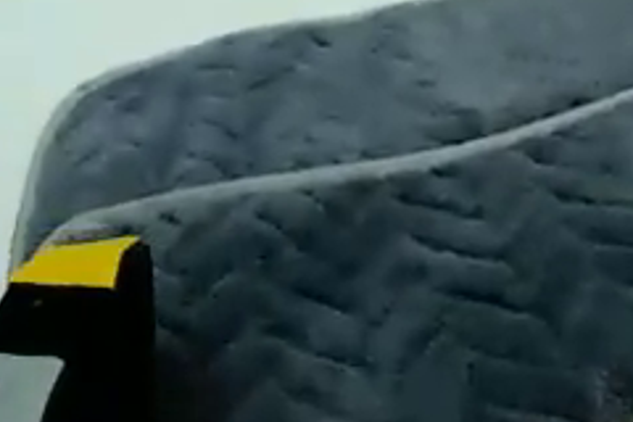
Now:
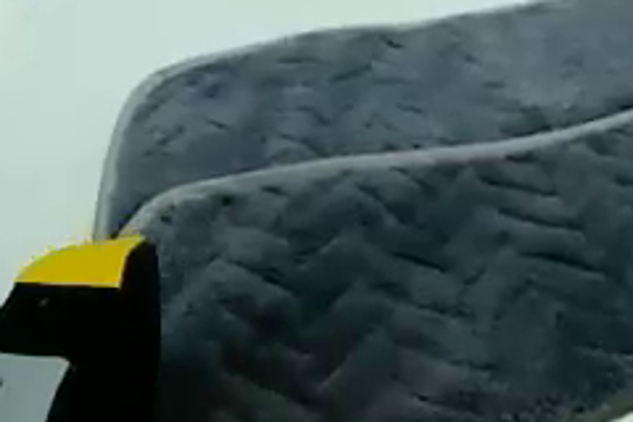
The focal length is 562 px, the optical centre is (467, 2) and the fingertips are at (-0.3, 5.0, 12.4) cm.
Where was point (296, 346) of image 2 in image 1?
[183, 396]
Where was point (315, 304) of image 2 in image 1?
[204, 350]
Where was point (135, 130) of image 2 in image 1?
[55, 151]
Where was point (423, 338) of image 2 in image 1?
[318, 392]
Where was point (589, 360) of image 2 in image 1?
out of view
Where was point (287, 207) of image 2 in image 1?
[180, 238]
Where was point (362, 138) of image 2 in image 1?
[276, 153]
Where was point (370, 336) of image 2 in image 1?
[261, 387]
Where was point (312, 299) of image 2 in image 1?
[201, 344]
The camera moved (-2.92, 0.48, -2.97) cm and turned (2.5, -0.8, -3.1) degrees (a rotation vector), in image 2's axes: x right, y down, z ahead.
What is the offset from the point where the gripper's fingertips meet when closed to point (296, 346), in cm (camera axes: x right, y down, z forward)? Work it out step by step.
Same point in image 1: (183, 396)
Lens distortion: too large to triangulate
Estimated depth: about 12.9 cm
Right of the camera: about -4.7 cm
Down from the camera: about 9.5 cm
Offset = (right, down, depth) - fingertips = (-4.7, 9.5, 12.9) - (-0.3, 5.0, 12.4) = (-4.4, 4.5, 0.5) cm
Would the fingertips close on that exact spot? no
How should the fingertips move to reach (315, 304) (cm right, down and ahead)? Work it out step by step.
Same point in image 1: (204, 350)
Lens distortion: too large to triangulate
Estimated depth: about 14.3 cm
Right of the camera: about -4.5 cm
Down from the camera: about 8.9 cm
Offset = (right, down, depth) - fingertips = (-4.5, 8.9, 14.3) - (-0.3, 5.0, 12.4) = (-4.2, 3.9, 1.9) cm
Would the fingertips close on that exact spot? no
